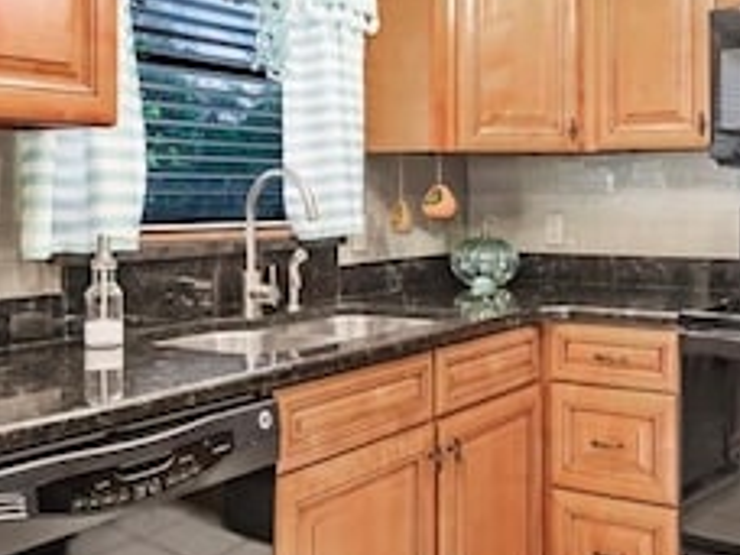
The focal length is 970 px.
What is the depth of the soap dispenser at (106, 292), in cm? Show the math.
Edges: (104, 235), (103, 350)
True span ~ 25.4 cm
Span in pixels = sqrt((104 - 103)**2 + (350 - 235)**2) = 115 px
Distance = focal length * true span / span in pixels = 970 * 25.4 / 115 = 214.2 cm
